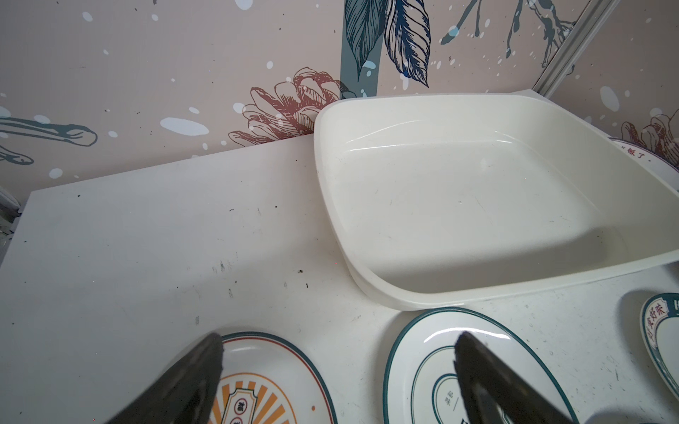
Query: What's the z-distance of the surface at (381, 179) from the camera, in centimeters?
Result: 40.2 centimeters
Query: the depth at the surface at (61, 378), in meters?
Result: 0.222 meters
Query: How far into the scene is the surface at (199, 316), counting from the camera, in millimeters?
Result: 263 millimeters
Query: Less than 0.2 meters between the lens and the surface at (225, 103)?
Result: No
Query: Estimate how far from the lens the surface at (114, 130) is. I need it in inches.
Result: 13.8 inches
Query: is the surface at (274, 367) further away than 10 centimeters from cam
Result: Yes
